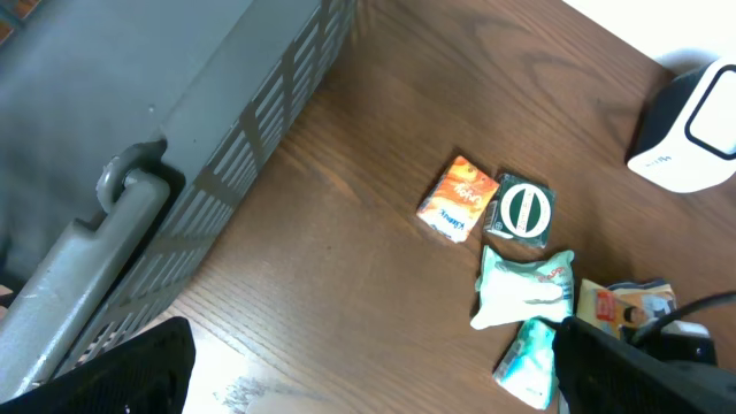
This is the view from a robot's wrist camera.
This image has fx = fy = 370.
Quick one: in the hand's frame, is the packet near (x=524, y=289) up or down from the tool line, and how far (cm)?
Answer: The gripper should go 16.1 cm down.
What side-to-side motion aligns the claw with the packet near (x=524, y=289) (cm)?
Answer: From here, 15.1 cm to the right.
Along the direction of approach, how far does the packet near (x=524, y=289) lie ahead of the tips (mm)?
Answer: Roughly 223 mm ahead of the tips.
